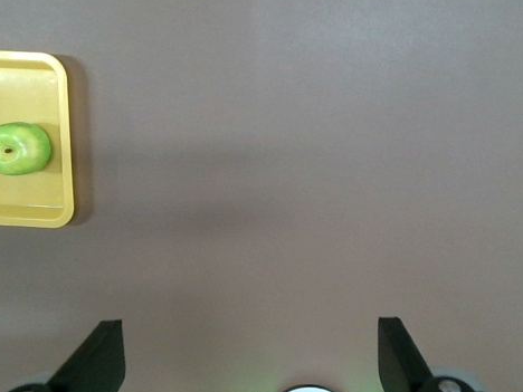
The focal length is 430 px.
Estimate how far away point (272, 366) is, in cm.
73.8
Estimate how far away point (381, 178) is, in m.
0.659
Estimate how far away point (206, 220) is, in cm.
68.8
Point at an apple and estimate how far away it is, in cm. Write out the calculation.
Pixel: (17, 147)
Edge pixels: (17, 122), (17, 174)
Apparent span = 174 − 122 = 52 px
Physical span ≈ 7.6 cm
Depth = focal length × physical span ÷ apparent span = 430 × 7.6 ÷ 52 = 62.8 cm
